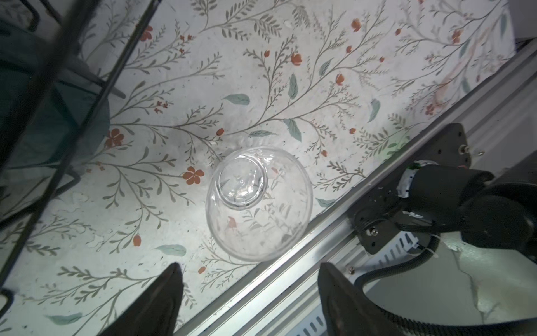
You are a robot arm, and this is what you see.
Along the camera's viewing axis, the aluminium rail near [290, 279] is 22.8 cm out.
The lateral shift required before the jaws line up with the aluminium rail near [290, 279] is 4.8 cm right.
